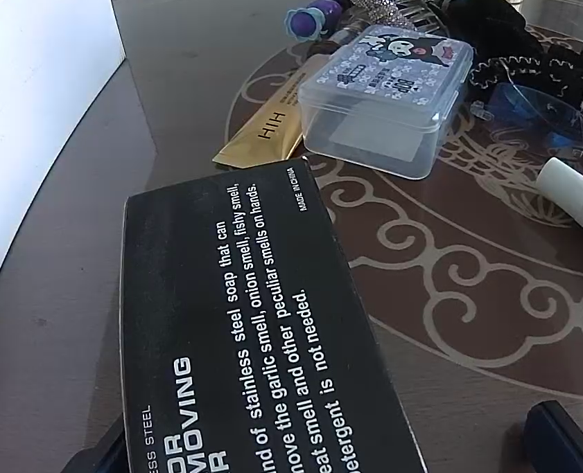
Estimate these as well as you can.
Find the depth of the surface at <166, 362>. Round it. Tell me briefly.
Approximately 0.09 m.
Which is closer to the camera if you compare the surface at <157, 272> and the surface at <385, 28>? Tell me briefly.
Closer: the surface at <157, 272>
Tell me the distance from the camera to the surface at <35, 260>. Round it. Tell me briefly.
0.17 m from the camera.
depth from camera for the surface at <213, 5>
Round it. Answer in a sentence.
I'd say 0.37 m.
